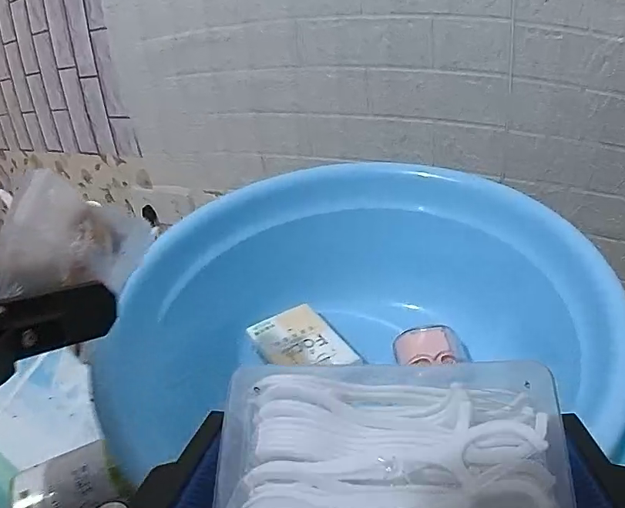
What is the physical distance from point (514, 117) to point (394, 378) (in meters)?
0.563

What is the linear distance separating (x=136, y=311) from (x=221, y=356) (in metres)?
0.071

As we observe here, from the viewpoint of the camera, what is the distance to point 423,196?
0.973 ft

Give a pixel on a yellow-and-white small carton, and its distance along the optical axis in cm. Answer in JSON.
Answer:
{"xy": [303, 348], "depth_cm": 27.9}

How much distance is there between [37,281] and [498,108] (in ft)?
1.909

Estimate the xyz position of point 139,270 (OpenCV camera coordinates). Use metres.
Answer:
(-0.095, 0.007, 0.247)

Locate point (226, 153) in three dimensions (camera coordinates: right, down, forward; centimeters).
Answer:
(-15.7, -18.0, 82.2)

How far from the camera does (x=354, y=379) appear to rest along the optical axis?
0.362 feet

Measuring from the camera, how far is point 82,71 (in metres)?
0.845

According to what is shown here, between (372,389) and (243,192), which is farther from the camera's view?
(243,192)

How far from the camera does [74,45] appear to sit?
31.93 inches

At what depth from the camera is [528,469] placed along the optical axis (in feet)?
0.285

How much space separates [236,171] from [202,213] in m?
0.566

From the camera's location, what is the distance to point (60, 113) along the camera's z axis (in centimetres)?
95.4

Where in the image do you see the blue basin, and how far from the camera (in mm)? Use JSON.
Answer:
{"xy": [368, 255], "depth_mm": 314}

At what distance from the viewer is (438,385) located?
10.5cm

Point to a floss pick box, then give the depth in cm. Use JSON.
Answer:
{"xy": [391, 463], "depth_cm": 9.5}

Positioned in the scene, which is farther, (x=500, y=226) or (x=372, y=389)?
(x=500, y=226)

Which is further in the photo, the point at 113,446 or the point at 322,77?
the point at 322,77

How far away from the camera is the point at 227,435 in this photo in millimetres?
104
